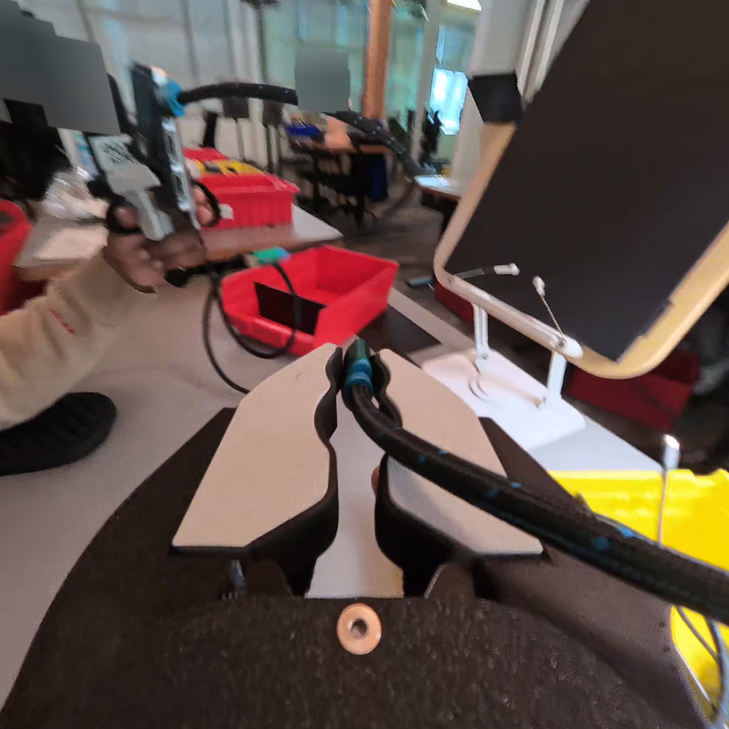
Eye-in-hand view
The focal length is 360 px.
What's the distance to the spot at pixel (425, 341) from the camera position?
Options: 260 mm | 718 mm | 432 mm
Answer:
718 mm
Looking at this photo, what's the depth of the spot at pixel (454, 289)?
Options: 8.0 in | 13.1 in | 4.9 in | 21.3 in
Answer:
21.3 in
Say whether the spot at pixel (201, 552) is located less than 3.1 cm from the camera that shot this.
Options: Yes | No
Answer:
No
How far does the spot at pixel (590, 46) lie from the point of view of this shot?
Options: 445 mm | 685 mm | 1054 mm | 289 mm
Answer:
445 mm
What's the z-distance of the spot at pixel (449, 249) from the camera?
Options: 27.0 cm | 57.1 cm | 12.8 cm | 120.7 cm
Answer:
57.1 cm
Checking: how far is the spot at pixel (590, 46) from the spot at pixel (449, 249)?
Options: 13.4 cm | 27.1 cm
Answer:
27.1 cm
